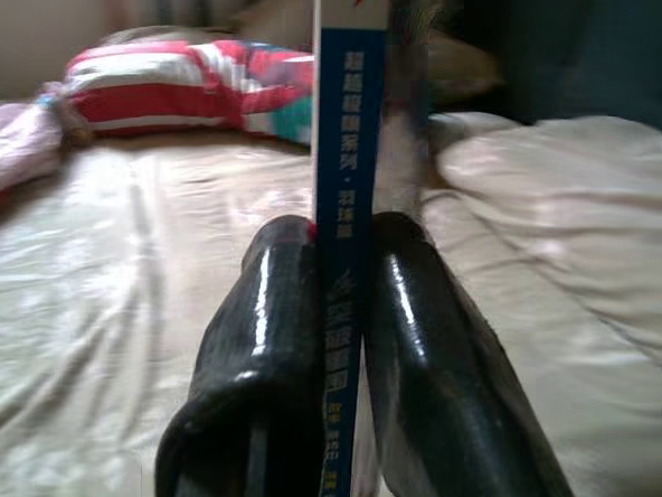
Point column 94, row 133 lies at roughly 1016 millimetres from the camera.
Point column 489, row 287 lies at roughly 672 millimetres from the camera.
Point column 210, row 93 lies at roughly 987 millimetres from the camera.
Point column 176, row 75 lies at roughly 969 millimetres from the camera.
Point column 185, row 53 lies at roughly 988 millimetres from the camera.
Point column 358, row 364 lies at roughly 96 millimetres from the camera.
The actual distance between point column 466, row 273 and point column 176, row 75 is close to 746 millimetres.
